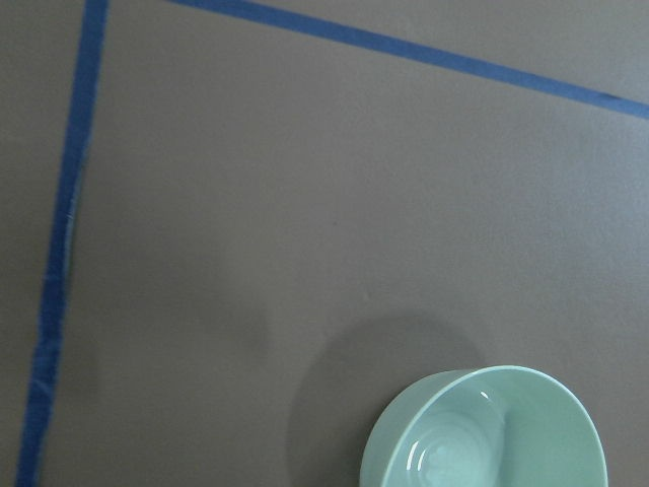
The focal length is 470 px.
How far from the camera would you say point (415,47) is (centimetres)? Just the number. 24.8
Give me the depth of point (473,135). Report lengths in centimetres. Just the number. 25.6
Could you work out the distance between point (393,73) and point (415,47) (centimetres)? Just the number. 2.0
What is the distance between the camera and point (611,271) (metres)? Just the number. 0.281
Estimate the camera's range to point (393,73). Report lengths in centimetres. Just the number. 24.4
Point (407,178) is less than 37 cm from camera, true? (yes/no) Yes
